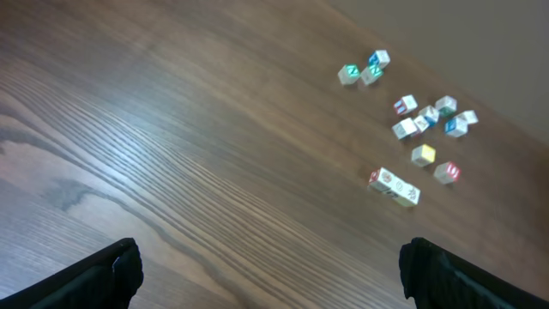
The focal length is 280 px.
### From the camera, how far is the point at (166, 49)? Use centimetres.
about 50.0 cm

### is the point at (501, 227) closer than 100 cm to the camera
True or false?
true

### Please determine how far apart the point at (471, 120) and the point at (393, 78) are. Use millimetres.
about 199 mm

